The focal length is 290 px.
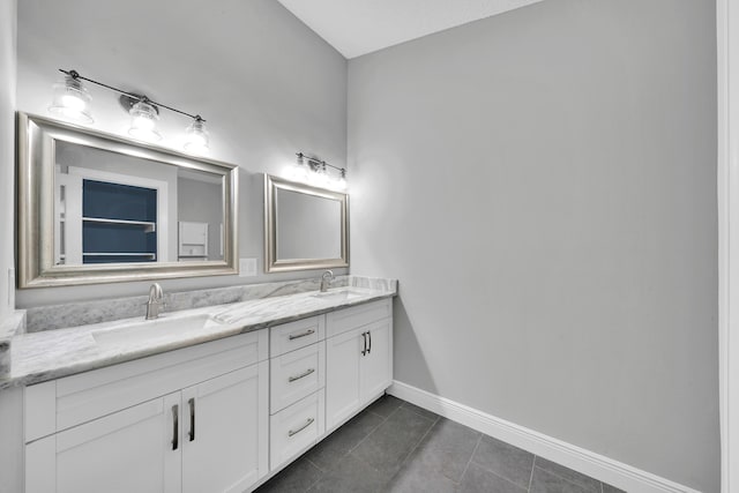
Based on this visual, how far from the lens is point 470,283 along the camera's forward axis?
1.98 meters

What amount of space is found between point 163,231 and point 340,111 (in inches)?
67.6

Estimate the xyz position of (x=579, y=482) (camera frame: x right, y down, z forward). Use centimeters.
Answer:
(109, 123, 153)

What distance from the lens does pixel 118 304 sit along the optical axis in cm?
132

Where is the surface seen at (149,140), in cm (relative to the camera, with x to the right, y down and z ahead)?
(-107, -52, 143)

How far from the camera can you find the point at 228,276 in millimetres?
1752

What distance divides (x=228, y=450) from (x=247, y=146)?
1627mm

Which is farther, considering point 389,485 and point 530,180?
point 530,180

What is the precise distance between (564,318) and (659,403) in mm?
534

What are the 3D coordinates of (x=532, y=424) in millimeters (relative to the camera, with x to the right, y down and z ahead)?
(980, 1066, 1760)

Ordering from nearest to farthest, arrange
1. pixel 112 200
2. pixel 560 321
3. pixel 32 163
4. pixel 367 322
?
pixel 32 163, pixel 112 200, pixel 560 321, pixel 367 322

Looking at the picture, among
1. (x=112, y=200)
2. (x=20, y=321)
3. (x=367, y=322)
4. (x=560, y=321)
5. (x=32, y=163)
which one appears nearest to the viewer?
(x=20, y=321)

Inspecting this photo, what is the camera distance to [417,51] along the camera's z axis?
2.21m

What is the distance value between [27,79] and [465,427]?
2.83 metres

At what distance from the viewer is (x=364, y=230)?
2475 millimetres

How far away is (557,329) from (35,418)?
219 centimetres

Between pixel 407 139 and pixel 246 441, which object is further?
pixel 407 139

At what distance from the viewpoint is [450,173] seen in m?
2.05

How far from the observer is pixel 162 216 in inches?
59.1

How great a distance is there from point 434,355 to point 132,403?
5.68 ft

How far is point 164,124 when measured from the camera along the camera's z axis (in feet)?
4.90

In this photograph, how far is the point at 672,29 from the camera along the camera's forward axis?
1.41 meters
